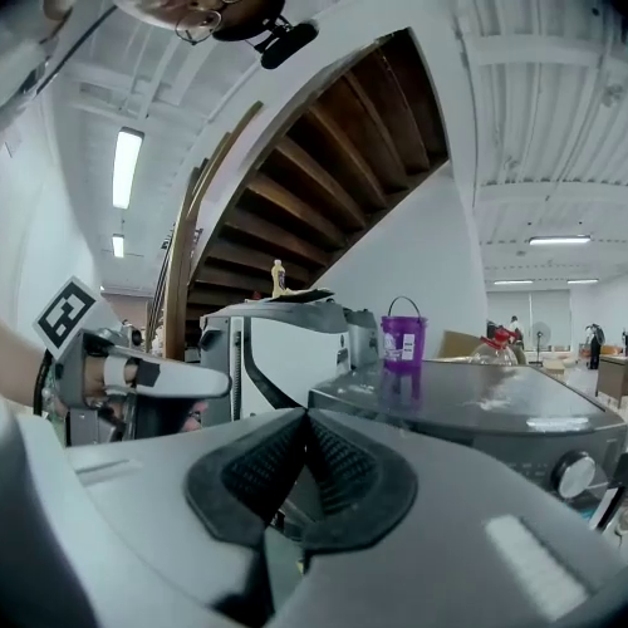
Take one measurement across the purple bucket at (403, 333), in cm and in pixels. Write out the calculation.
Real span ≈ 14.1 cm
Edge pixels: (383, 334), (425, 334)
Span in the image = 425 - 383 = 42 px
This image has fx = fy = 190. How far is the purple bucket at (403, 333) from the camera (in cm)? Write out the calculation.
Depth = focal length × real span / span in the image = 190 × 14.1 / 42 = 63.8 cm
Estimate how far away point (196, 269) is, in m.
1.275
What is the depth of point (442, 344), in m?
1.092
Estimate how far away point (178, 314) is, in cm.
130.0
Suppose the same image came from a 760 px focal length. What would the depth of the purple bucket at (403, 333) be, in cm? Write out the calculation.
Depth = focal length × real span / span in the image = 760 × 14.1 / 42 = 255.1 cm
